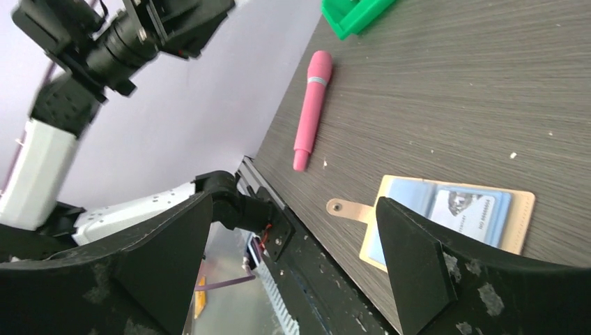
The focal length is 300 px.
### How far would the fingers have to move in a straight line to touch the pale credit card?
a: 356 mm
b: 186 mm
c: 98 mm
b

